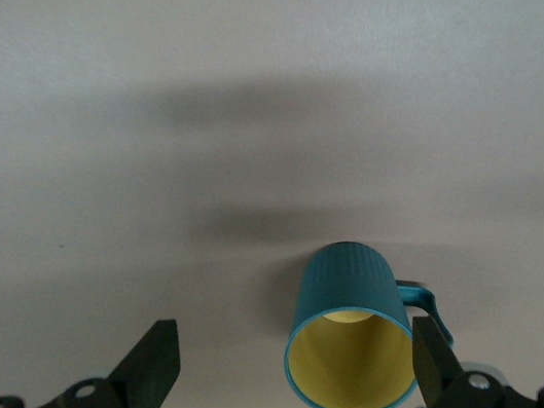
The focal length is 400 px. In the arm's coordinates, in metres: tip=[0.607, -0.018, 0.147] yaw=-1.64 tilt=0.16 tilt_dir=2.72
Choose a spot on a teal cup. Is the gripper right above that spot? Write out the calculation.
Teal cup: at (349, 346)
Going straight down, the gripper lands at: (317, 206)
Offset right in the image ≈ 0.024 m
Offset up in the image ≈ -0.104 m
Image right, in the arm's axes = (cos(yaw), sin(yaw)) = (cos(-1.64), sin(-1.64)) = (-0.069, -0.998)
Image up, in the arm's axes = (-sin(yaw), cos(yaw)) = (0.998, -0.069)
Move = offset right · image right + offset up · image up = 0.024 · (-0.069, -0.998) + (-0.104) · (0.998, -0.069) = (-0.105, -0.017) m
Goal = tip + move = (0.607, -0.018) + (-0.105, -0.017) = (0.502, -0.035) m
Length of the move = √((-0.105)² + (-0.017)²) = 0.106 m
Lined up (within 0.02 m)? 0.106 ≥ 0.02, so no
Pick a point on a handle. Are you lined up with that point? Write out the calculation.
Handle: at (415, 295)
Going straight down, the gripper lands at: (317, 206)
Offset right in the image ≈ 0.077 m
Offset up in the image ≈ -0.073 m
Image right, in the arm's axes = (cos(yaw), sin(yaw)) = (cos(-1.64), sin(-1.64)) = (-0.069, -0.998)
Image up, in the arm's axes = (-sin(yaw), cos(yaw)) = (0.998, -0.069)
Move = offset right · image right + offset up · image up = 0.077 · (-0.069, -0.998) + (-0.073) · (0.998, -0.069) = (-0.078, -0.072) m
Goal = tip + move = (0.607, -0.018) + (-0.078, -0.072) = (0.529, -0.090) m
Length of the move = √((-0.078)² + (-0.072)²) = 0.106 m
Lined up (within 0.02 m)? 0.106 ≥ 0.02, so no
